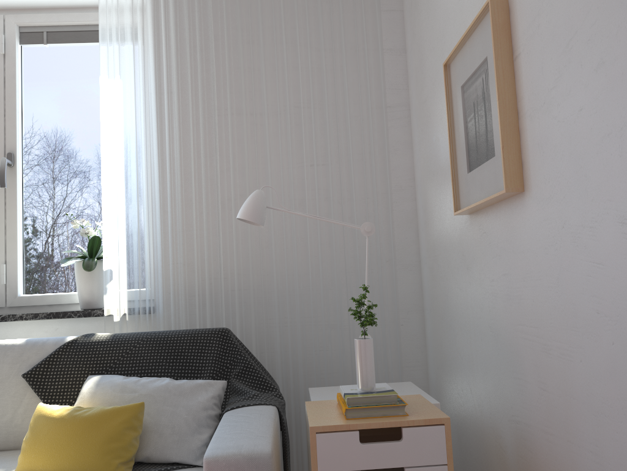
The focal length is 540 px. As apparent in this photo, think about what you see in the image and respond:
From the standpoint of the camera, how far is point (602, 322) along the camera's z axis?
108 cm

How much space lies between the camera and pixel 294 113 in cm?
243

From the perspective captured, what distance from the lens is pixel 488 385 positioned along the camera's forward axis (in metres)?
1.71

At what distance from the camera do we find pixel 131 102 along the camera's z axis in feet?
7.91

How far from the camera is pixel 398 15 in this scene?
102 inches

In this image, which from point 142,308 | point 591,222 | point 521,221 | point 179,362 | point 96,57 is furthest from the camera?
point 96,57

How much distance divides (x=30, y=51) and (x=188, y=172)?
115 centimetres

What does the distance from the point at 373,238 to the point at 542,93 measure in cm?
121

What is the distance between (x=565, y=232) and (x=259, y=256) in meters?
1.41

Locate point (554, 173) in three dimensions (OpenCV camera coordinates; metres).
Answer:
(0.55, -0.16, 1.24)

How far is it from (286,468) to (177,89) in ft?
5.45

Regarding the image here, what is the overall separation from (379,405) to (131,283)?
1.37 metres

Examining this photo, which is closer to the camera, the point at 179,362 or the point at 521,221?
the point at 521,221

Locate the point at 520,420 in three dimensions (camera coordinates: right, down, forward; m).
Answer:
(0.57, 0.48, 1.49)

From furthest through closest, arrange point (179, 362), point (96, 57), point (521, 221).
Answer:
1. point (96, 57)
2. point (179, 362)
3. point (521, 221)

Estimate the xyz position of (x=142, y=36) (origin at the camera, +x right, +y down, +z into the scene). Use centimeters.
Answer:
(-77, -94, 245)

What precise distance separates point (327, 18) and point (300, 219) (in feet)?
3.05

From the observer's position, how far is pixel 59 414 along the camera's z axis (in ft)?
5.39

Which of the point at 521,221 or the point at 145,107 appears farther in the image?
the point at 145,107

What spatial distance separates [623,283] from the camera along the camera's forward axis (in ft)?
3.29

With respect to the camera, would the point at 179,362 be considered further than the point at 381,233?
No

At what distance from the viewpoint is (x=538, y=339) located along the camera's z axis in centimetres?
135

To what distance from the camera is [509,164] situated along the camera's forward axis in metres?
1.40
